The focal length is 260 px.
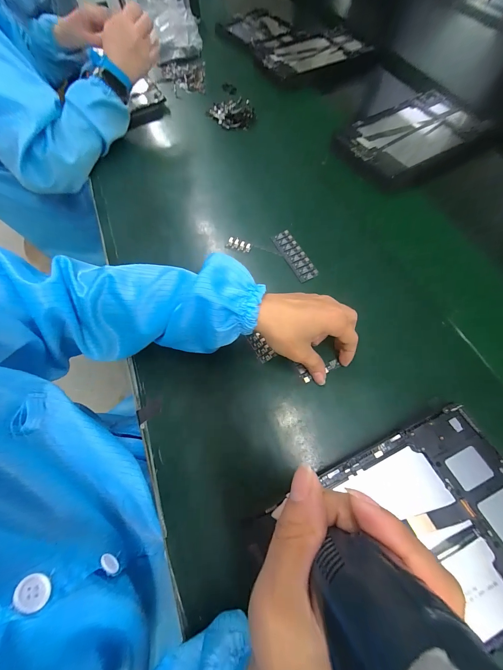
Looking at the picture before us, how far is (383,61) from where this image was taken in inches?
22.17

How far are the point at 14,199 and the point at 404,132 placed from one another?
0.746 meters

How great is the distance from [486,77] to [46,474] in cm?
150.9

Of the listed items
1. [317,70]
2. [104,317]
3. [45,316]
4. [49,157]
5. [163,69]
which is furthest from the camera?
[163,69]

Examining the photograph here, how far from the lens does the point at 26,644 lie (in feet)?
0.519

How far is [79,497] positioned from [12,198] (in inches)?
23.91

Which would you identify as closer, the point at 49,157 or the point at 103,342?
the point at 103,342

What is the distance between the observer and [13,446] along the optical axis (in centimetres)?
19.3

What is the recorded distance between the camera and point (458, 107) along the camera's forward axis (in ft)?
1.540

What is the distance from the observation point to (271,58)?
57.2 centimetres

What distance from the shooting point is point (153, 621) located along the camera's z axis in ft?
0.958

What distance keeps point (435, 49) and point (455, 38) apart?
0.170 ft

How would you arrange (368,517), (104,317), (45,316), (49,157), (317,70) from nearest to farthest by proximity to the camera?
(368,517) → (45,316) → (104,317) → (49,157) → (317,70)

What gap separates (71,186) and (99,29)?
34.1cm

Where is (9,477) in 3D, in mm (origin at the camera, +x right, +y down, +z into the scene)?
(-167, 99, 182)

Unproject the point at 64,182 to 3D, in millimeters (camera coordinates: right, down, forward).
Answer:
(-330, -270, 466)

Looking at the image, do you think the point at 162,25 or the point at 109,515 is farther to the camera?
the point at 162,25

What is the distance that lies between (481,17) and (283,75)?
29.74 inches

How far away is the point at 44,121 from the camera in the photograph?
1.379 ft

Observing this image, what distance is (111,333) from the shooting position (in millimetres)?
278

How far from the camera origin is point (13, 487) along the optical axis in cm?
18.3

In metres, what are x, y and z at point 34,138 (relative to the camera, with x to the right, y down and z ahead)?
(-0.334, -0.304, 0.408)

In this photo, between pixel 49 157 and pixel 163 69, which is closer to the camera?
pixel 49 157
